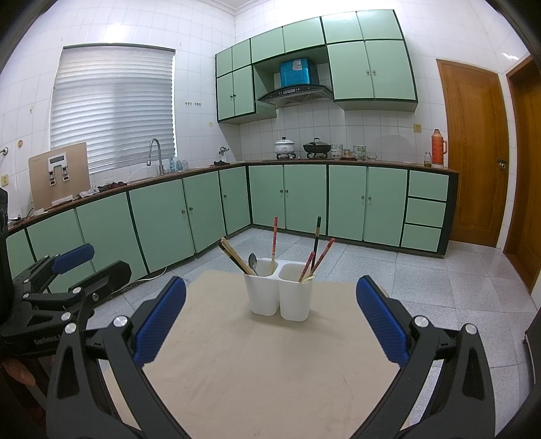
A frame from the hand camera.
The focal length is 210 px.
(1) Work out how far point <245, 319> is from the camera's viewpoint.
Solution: Its depth is about 447 millimeters.
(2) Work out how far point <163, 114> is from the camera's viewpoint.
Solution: Its depth is about 1790 millimeters.
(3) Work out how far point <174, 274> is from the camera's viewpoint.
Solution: Its depth is about 1525 millimeters.
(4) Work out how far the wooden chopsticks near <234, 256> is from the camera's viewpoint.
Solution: Its depth is about 404 millimeters.
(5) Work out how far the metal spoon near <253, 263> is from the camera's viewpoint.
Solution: Its depth is about 474 millimeters.
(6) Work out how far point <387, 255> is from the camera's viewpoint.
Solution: Its depth is about 1584 millimeters.
